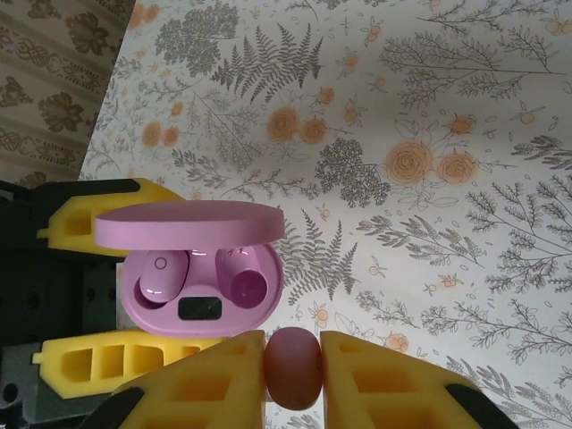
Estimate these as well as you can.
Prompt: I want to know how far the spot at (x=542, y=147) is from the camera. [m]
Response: 0.27 m.

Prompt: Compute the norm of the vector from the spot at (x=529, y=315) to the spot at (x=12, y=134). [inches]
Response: 28 in.

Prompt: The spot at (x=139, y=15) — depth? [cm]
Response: 55 cm.

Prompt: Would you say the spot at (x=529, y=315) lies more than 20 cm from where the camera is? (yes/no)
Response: Yes.

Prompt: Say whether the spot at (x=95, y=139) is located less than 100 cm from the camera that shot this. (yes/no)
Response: Yes.

